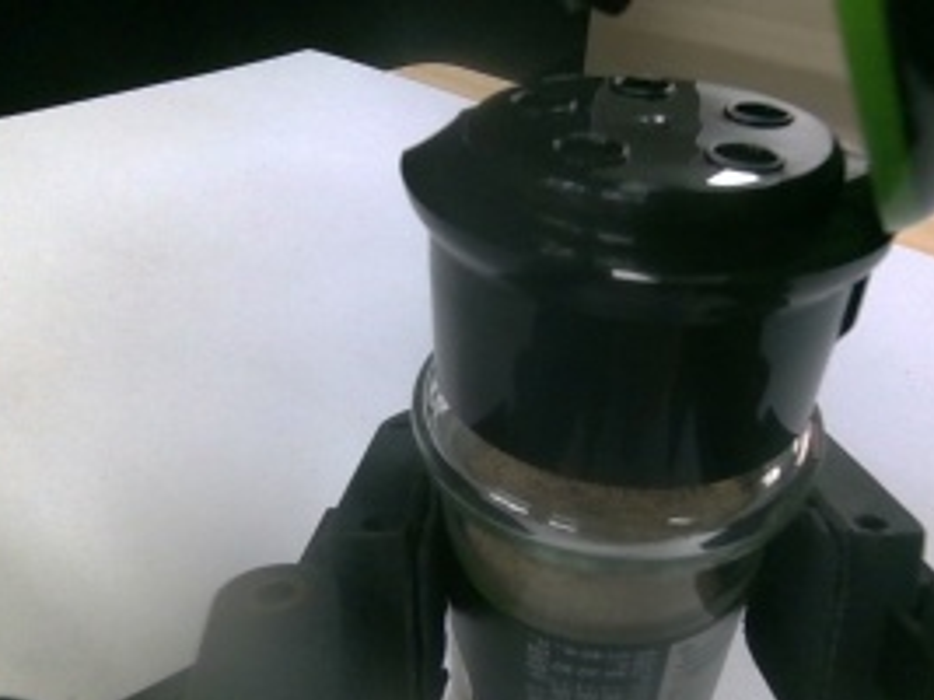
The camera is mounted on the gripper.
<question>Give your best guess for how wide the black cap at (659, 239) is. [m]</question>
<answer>0.030m or so.</answer>
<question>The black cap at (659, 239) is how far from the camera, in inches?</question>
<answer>1.8in from the camera.</answer>
